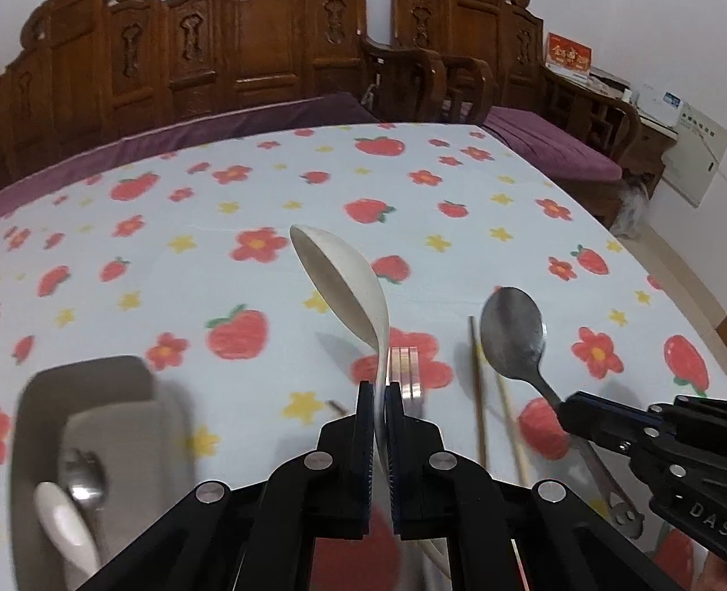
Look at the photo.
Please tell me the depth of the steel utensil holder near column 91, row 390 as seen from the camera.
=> 7.0in
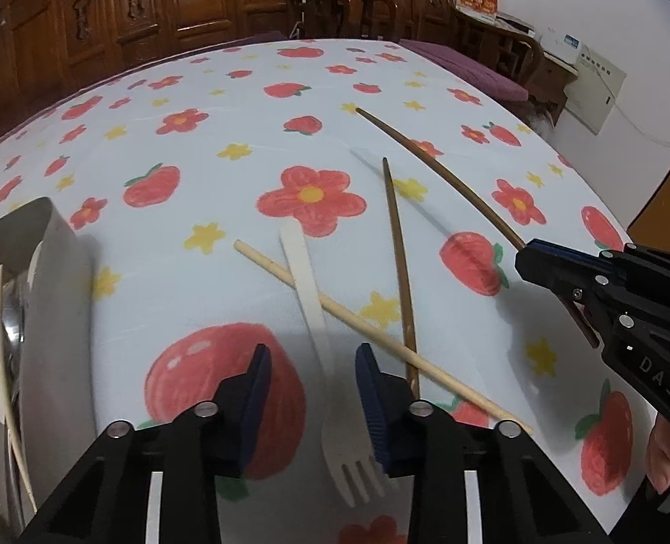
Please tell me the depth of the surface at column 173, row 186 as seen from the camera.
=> 7.7in
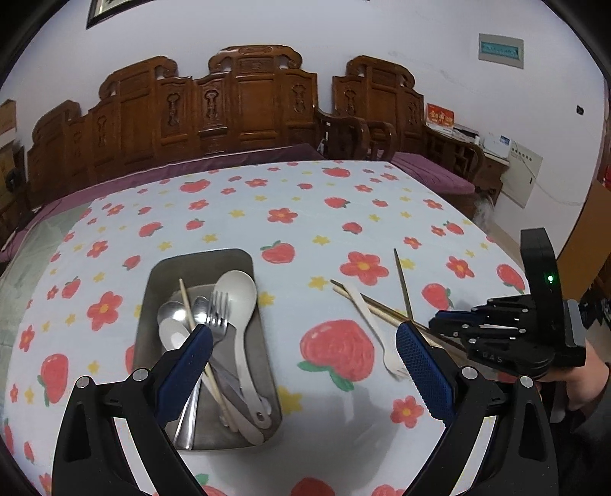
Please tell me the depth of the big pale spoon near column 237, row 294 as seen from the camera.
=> 9.9in
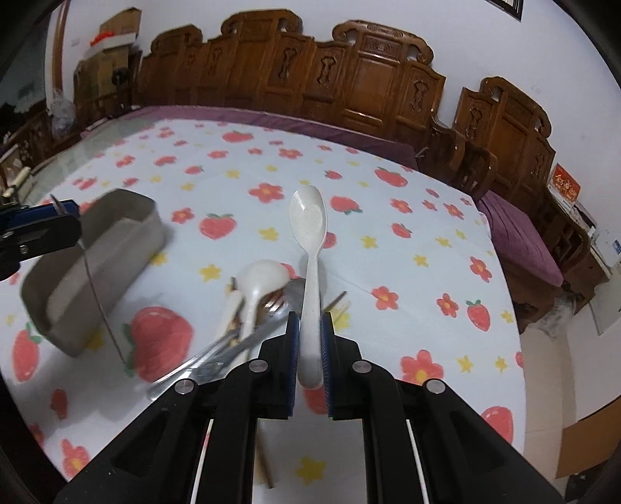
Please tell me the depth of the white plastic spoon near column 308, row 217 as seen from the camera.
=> 7.3in
